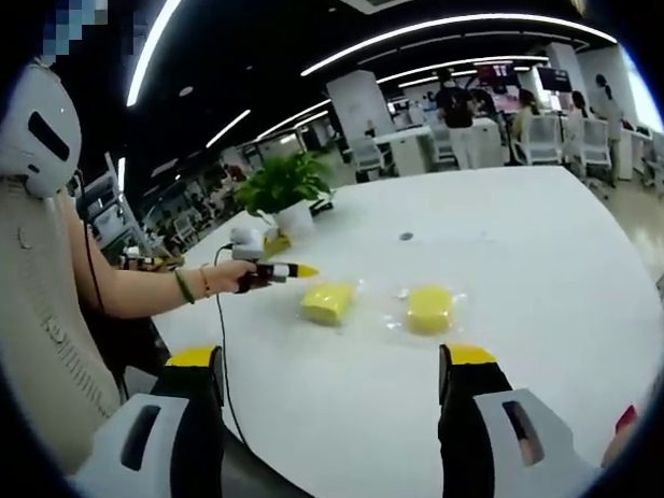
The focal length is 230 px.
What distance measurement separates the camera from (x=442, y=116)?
2.209 m

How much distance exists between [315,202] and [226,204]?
5.114 m

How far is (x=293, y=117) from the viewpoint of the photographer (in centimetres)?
500.1

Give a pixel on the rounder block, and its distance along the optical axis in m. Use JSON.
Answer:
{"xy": [429, 308], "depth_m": 0.328}

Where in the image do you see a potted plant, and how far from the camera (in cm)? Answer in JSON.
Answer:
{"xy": [280, 188], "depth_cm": 71.7}

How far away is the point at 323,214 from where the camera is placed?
1.029 m

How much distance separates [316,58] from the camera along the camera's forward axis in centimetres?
315.4

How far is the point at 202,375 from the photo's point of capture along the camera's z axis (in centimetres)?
7.2

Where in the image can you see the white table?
(544,264)

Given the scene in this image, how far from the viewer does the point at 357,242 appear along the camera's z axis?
678 millimetres

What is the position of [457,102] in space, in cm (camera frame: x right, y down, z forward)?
(144.3, -167.3, 191.1)

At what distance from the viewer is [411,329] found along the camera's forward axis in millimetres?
349

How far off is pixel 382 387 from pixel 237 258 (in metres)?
0.366

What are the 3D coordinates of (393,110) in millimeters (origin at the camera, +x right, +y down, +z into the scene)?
(1661, -3746, 5170)

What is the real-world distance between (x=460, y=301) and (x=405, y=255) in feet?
0.674

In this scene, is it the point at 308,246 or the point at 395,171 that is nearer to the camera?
the point at 308,246

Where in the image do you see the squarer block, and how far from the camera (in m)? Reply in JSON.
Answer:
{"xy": [328, 303], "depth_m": 0.427}

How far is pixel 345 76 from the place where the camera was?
4.541 meters

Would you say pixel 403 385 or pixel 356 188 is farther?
pixel 356 188

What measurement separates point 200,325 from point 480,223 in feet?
2.821
